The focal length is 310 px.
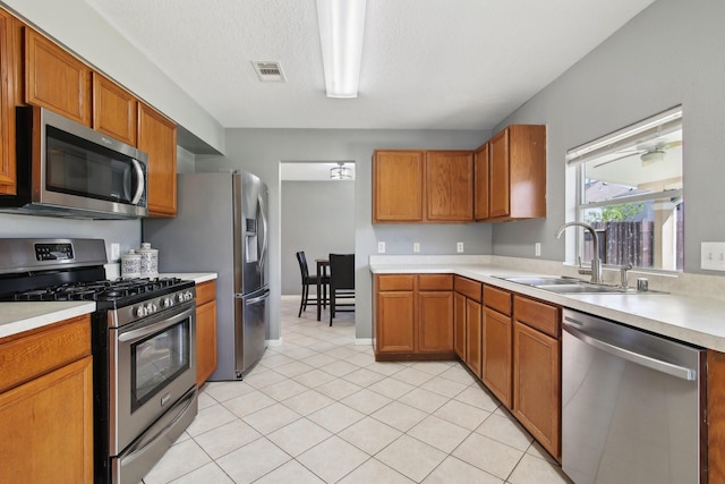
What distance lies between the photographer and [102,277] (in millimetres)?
2049

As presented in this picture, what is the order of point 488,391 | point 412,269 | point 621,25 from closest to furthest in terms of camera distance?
point 621,25, point 488,391, point 412,269

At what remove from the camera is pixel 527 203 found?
2658mm

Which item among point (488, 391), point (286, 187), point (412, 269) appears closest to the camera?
point (488, 391)

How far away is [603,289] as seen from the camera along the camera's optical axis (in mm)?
1823

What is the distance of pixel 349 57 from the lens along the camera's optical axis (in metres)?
2.09

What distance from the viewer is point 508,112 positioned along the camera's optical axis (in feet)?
10.5

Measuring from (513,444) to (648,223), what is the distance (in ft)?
5.04

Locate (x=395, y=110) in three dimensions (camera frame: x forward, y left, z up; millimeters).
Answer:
(3088, -332, 1307)

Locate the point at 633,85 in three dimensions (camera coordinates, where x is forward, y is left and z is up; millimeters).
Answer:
(1805, -1577, 909)

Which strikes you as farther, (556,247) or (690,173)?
(556,247)

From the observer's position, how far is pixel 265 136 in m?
3.55

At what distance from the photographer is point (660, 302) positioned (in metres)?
1.36

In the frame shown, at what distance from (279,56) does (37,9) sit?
121cm

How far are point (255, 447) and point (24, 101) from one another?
2.03 m

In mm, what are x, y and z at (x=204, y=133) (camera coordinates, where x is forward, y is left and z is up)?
(3027, 1541, 1061)

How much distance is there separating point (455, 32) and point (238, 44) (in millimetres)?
1412

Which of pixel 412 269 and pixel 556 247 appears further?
pixel 412 269

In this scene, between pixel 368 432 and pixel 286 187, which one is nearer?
pixel 368 432

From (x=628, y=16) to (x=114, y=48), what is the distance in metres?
3.04

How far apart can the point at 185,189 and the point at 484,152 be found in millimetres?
2794

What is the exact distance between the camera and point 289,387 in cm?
254

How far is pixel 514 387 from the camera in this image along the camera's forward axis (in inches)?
77.5
